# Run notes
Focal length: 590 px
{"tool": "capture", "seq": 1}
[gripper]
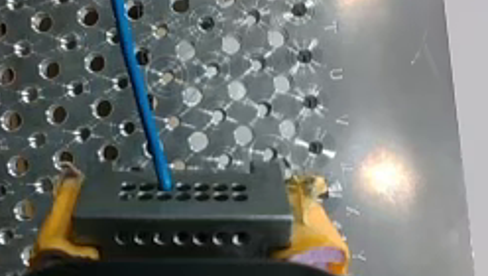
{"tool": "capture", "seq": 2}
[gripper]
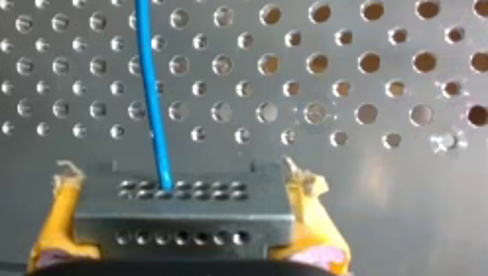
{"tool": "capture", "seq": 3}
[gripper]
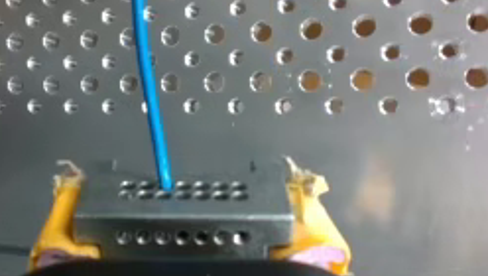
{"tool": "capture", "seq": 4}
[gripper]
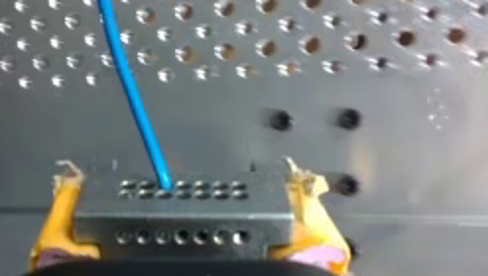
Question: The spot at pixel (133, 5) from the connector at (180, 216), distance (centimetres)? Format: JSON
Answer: {"value_cm": 22.6}

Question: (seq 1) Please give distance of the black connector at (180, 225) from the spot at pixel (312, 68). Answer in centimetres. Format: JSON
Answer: {"value_cm": 17.7}

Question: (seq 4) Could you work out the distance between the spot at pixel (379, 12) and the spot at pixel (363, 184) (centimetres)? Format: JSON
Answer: {"value_cm": 8.1}

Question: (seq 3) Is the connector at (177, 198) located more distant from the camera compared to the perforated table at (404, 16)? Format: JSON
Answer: {"value": false}

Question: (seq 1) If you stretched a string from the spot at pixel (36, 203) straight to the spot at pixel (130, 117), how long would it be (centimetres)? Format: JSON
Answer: {"value_cm": 5.9}

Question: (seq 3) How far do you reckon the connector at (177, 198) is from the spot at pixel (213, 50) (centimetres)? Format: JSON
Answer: {"value_cm": 15.4}

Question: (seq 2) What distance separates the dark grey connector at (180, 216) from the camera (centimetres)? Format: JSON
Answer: {"value_cm": 11.1}

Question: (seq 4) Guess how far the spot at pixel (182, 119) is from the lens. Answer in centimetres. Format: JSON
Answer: {"value_cm": 31.5}

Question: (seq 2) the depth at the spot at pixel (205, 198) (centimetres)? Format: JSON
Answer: {"value_cm": 11.7}

